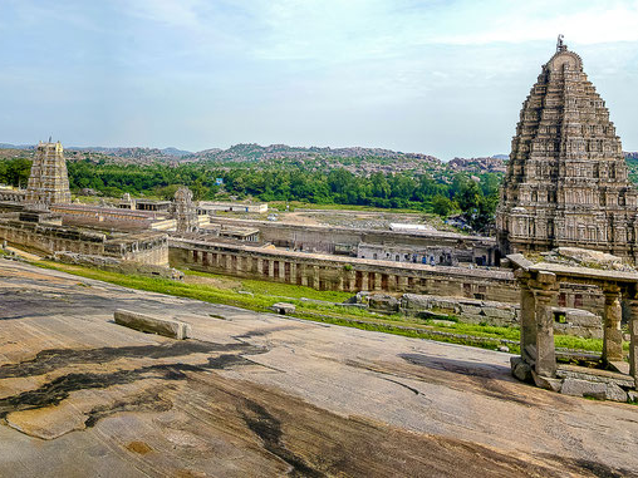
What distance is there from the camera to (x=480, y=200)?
250ft

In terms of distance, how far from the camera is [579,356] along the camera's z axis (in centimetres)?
1214

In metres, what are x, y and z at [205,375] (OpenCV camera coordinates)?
(-2.49, 2.99, 9.82)

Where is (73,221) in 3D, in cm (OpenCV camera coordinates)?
(-2731, -194, 4931)

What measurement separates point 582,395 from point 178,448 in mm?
8907

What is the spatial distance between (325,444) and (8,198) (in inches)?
2904

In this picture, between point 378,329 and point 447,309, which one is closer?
point 378,329

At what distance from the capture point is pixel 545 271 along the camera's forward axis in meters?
11.0

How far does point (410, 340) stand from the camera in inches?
653

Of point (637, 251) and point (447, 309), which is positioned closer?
point (447, 309)

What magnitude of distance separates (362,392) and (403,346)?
552 cm

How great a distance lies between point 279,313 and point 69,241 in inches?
1032

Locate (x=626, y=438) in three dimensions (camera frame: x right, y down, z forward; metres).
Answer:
(5.61, 3.66, 8.63)

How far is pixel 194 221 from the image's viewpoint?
47.4 metres

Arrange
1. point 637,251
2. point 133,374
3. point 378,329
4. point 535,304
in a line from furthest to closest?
1. point 637,251
2. point 378,329
3. point 535,304
4. point 133,374

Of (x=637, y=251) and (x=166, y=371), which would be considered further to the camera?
(x=637, y=251)

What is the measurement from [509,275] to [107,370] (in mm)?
26657

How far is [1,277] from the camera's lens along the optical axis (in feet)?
62.0

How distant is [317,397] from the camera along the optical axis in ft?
30.4

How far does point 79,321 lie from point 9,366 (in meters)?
4.09

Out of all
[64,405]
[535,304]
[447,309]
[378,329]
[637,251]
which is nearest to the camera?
[64,405]

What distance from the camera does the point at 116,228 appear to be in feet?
147

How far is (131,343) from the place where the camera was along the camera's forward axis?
11.7 meters
